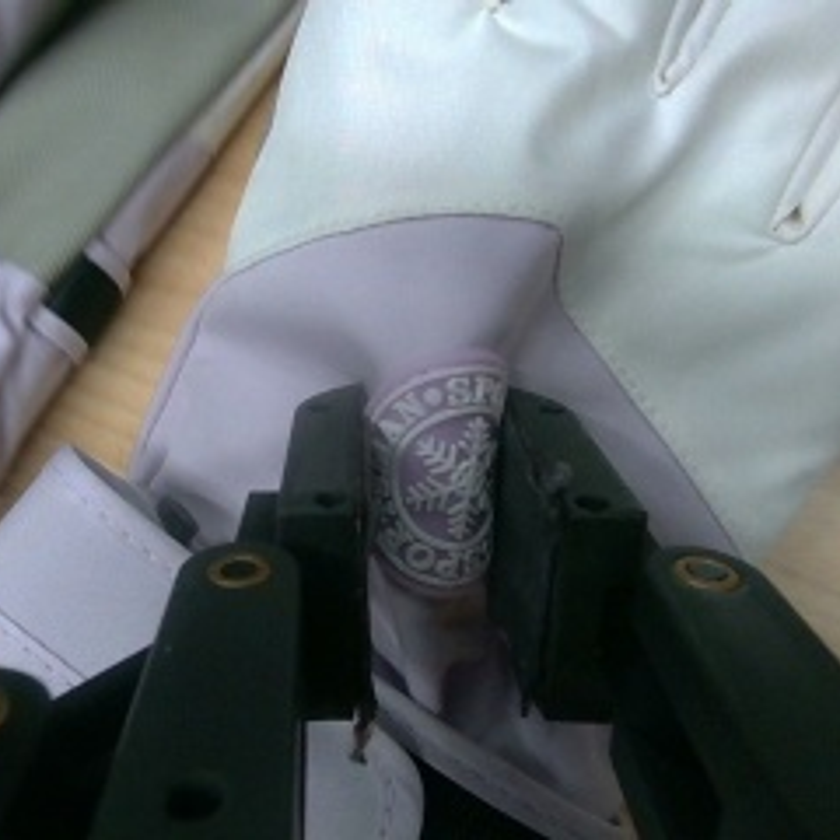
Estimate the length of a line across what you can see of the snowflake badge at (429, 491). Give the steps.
Physical size ≈ 2.8 cm
Edge pixels: (420, 587), (442, 368)
Size in the image = sqrt((442 - 420)^2 + (587 - 368)^2) = 220 px
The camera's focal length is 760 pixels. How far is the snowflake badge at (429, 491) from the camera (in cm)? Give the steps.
Distance from the camera = focal length * physical size / size in the image = 760 * 2.8 / 220 = 9.7 cm
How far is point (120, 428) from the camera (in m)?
0.181
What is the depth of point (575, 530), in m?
0.074
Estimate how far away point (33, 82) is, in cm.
19.3
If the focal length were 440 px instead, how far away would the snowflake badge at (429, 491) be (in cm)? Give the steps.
Distance from the camera = focal length * physical size / size in the image = 440 * 2.8 / 220 = 5.6 cm
